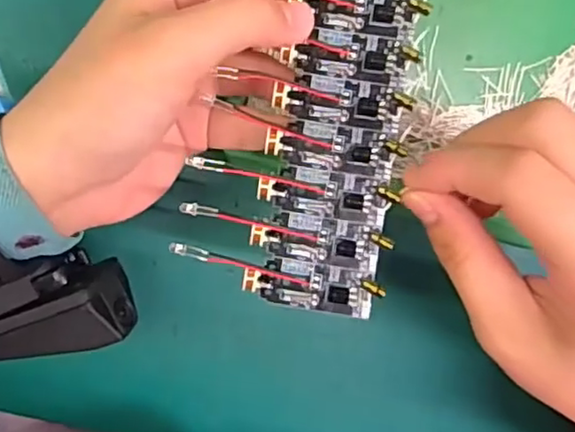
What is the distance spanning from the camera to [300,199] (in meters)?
0.216

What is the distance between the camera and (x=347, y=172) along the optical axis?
216mm

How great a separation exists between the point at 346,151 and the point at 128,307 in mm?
103

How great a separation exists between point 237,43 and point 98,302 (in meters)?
0.107

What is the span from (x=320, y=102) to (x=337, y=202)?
3.4 centimetres

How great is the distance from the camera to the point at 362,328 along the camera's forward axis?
0.322 metres

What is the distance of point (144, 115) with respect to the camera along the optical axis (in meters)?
0.184

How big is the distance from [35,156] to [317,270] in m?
0.099

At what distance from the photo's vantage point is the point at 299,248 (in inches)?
8.52

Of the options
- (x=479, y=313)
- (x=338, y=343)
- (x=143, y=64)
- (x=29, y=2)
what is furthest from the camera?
(x=338, y=343)

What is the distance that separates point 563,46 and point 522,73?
0.86 inches

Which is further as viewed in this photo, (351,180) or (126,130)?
(351,180)

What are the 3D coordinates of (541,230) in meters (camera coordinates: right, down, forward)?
(0.069, 0.004, 0.184)

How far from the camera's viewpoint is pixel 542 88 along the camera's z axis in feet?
0.975

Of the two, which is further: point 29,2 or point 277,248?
point 29,2

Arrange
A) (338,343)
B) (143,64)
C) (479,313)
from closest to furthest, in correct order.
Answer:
(143,64), (479,313), (338,343)

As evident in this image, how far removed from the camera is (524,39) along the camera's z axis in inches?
11.51

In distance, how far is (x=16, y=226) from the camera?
0.647ft

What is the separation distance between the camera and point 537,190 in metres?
0.183

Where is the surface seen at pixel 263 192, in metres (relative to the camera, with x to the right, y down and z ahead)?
(-0.008, -0.008, 0.212)

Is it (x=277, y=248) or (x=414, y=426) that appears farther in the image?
(x=414, y=426)

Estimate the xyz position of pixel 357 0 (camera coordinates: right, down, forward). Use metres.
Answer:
(0.023, -0.072, 0.214)

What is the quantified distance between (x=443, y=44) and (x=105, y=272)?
0.174 metres
